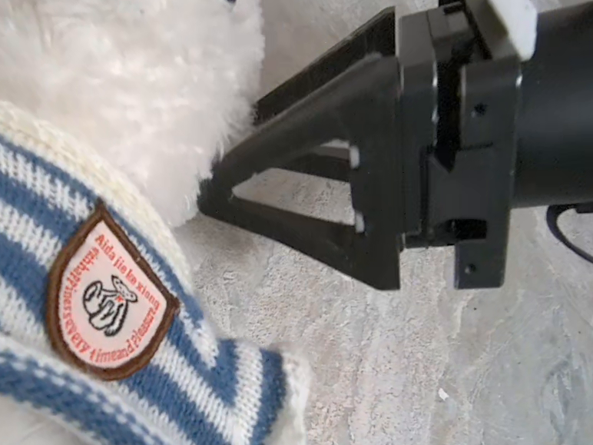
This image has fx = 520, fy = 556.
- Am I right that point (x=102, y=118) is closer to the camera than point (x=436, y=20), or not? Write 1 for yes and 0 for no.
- 1
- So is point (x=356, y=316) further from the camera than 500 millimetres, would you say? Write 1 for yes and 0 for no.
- 0
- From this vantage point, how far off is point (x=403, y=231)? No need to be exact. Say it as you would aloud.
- one hundred eighty-five millimetres
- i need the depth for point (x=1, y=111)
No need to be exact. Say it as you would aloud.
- one hundred twenty-one millimetres
